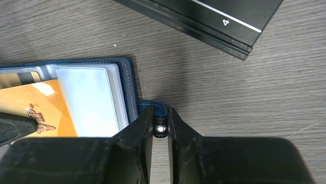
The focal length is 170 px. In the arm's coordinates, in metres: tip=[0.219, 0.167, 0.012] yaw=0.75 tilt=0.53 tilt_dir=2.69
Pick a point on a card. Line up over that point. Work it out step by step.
Card: pixel (34, 101)
Spot straight below the gripper: (160, 111)
Offset right in the image ≈ -0.115 m
Offset up in the image ≈ 0.006 m
Image right, in the arm's axes = (cos(yaw), sin(yaw)) = (cos(0.75), sin(0.75)) = (0.732, 0.682)
Image up, in the arm's axes = (-sin(yaw), cos(yaw)) = (-0.682, 0.732)
Move = offset right × image right + offset up × image up = -0.115 × (0.732, 0.682) + 0.006 × (-0.682, 0.732) = (-0.088, -0.074) m
New position = tip + move = (0.219, 0.167) + (-0.088, -0.074) = (0.131, 0.093) m
Length of the move = √((-0.088)² + (-0.074)²) = 0.115 m
Lined up before moving (within 0.02 m)? 0.115 ≥ 0.02, so no
